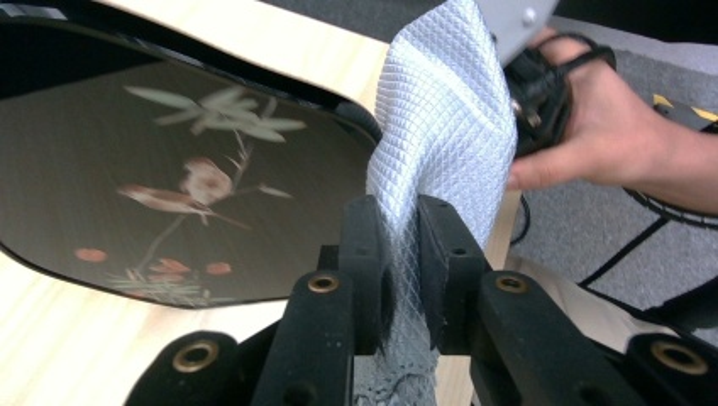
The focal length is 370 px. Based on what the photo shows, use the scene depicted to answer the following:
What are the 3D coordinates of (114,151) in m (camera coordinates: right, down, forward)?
(-0.095, -0.020, 0.142)

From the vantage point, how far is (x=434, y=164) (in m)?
0.106

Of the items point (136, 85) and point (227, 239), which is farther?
point (227, 239)

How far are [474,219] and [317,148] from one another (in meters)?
0.071

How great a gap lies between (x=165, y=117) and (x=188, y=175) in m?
0.033

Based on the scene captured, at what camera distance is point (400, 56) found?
10.9 centimetres

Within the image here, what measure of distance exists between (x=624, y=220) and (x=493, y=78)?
47.10 inches

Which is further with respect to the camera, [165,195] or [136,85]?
[165,195]

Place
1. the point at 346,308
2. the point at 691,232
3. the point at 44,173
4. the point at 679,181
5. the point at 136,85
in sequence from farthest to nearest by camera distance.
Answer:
1. the point at 691,232
2. the point at 679,181
3. the point at 44,173
4. the point at 136,85
5. the point at 346,308

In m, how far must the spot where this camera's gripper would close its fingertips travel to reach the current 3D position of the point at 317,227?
0.103

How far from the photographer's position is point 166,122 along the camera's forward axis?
0.134 metres

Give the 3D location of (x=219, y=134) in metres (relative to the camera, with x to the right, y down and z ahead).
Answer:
(-0.054, -0.027, 0.142)

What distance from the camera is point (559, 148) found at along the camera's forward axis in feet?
0.693

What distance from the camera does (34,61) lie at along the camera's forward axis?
0.109 metres

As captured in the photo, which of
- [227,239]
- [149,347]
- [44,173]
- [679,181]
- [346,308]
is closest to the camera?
[346,308]

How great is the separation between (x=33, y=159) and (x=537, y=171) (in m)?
0.237

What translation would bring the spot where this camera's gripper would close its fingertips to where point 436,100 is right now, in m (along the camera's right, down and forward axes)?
(0.012, -0.037, -0.008)

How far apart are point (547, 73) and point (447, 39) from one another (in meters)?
0.105

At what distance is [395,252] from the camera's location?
0.310 feet

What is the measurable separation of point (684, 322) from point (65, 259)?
1.917ft

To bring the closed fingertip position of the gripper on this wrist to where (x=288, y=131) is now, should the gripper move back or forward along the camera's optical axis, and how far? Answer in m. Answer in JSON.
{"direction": "forward", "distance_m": 0.032}

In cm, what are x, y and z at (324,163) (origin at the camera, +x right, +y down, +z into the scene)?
(-1.6, -1.8, 16.5)

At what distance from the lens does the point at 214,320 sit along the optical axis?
0.301 m

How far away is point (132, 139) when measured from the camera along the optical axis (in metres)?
0.139

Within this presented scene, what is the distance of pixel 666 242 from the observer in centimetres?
103.7

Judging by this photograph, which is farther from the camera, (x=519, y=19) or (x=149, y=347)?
(x=149, y=347)

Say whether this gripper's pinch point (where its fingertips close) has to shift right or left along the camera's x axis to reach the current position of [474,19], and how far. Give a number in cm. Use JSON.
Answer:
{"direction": "right", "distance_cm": 2.4}
